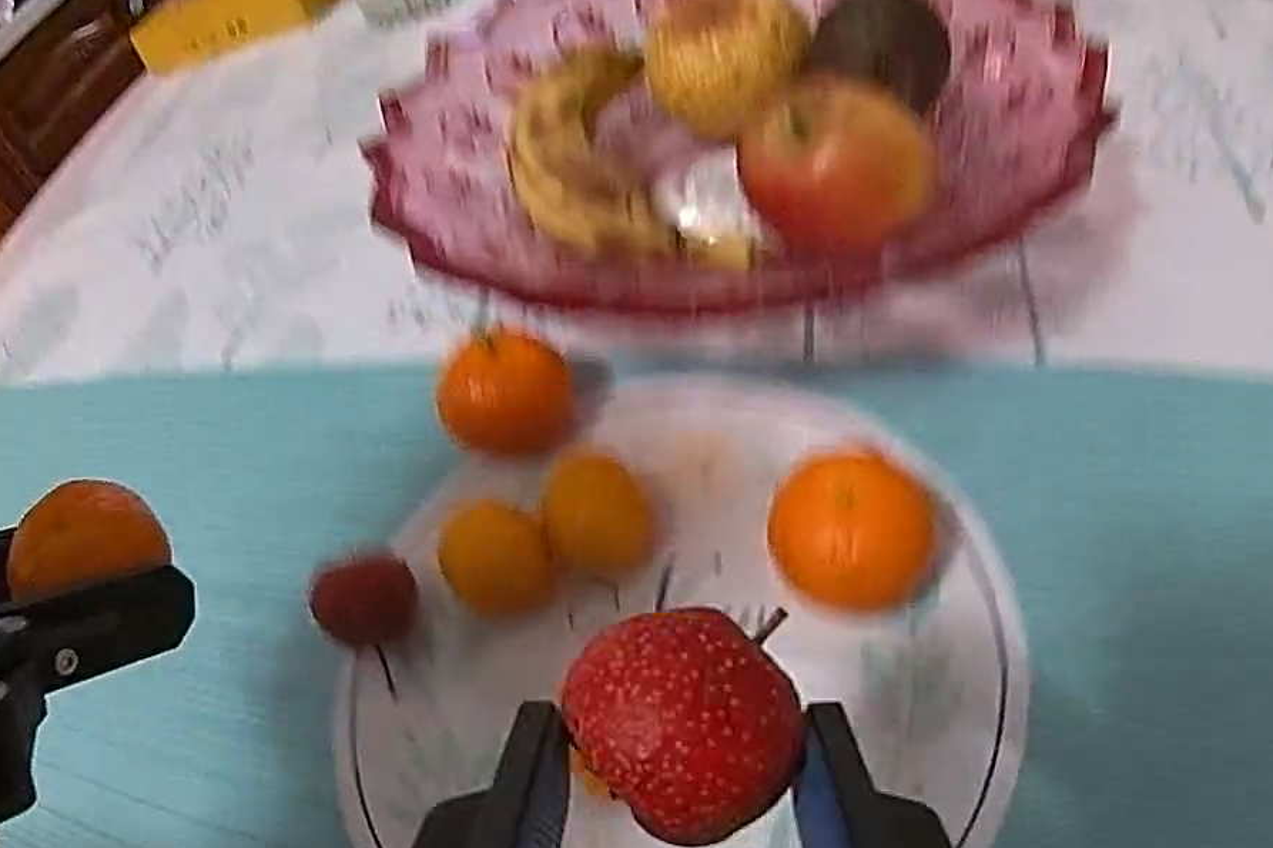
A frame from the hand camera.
1. The red strawberry width?
Approx. 3.2 centimetres.
